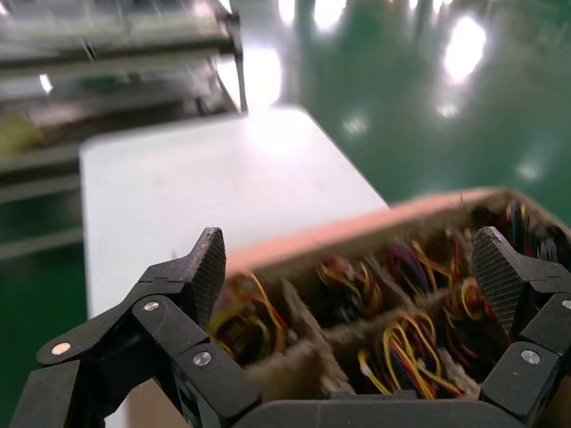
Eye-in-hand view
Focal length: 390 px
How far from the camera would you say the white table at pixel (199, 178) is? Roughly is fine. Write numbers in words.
seventy-seven centimetres
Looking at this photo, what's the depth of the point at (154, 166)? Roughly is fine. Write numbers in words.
eighty-one centimetres
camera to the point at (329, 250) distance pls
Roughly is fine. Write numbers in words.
thirty-seven centimetres
